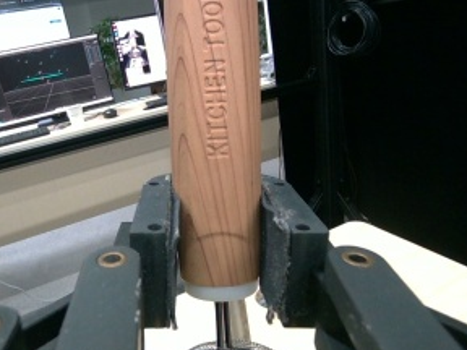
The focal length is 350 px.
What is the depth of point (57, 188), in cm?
170.1
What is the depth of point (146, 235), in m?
0.078
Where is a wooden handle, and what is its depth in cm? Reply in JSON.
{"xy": [211, 12], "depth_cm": 8.8}
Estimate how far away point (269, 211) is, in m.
0.089
